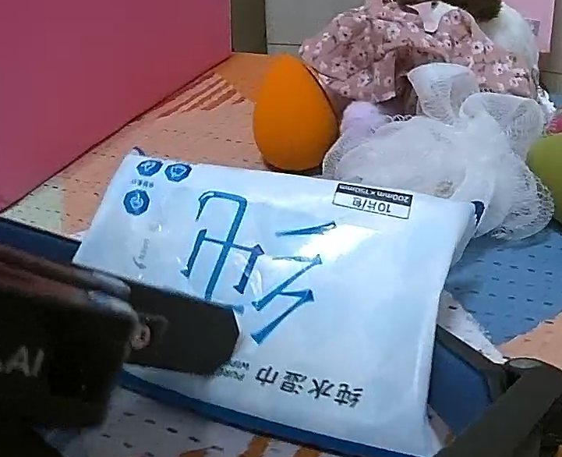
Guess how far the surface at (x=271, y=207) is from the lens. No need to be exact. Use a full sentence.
The camera sees the surface at (x=271, y=207) at a depth of 6 inches.
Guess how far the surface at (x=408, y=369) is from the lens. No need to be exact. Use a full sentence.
The camera sees the surface at (x=408, y=369) at a depth of 5 inches.
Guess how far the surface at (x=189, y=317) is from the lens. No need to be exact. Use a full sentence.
The camera sees the surface at (x=189, y=317) at a depth of 5 inches.
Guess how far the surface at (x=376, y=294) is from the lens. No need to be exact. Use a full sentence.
The camera sees the surface at (x=376, y=294) at a depth of 5 inches.
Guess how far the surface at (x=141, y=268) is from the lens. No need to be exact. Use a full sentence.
The camera sees the surface at (x=141, y=268) at a depth of 6 inches.
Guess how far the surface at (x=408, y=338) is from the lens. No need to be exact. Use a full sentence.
The camera sees the surface at (x=408, y=338) at a depth of 5 inches.
